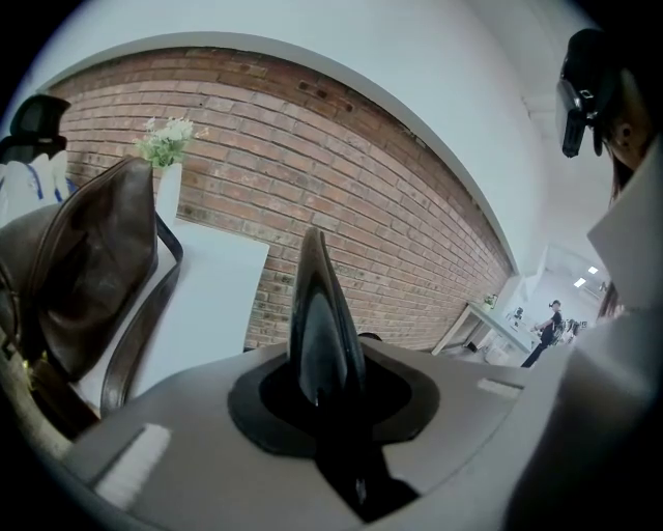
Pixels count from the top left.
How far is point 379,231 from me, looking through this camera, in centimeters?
69.8 centimetres

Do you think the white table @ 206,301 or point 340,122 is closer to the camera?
the white table @ 206,301

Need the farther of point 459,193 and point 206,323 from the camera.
point 459,193

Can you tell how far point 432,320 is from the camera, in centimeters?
119.6 centimetres

